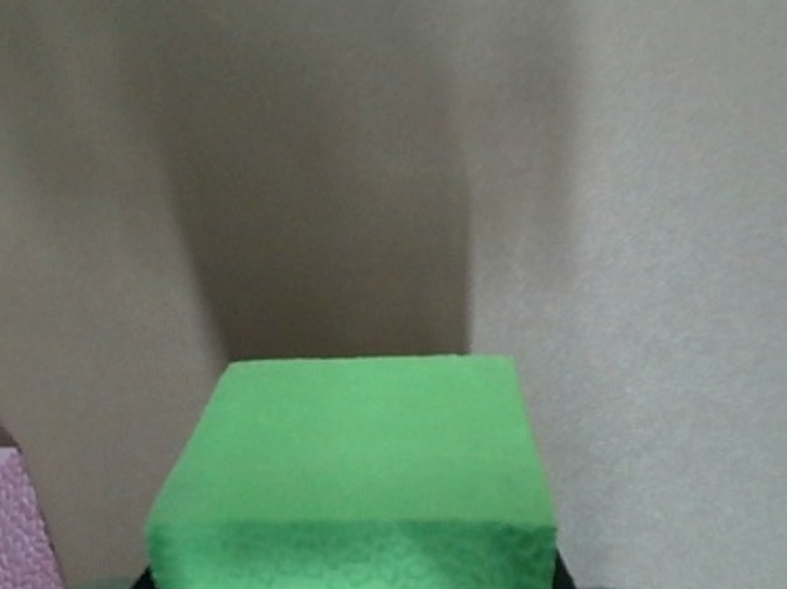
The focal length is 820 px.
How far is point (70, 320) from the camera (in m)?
0.214
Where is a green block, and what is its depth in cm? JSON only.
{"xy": [352, 524], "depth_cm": 11.5}
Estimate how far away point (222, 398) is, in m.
0.149
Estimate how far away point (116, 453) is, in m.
0.228
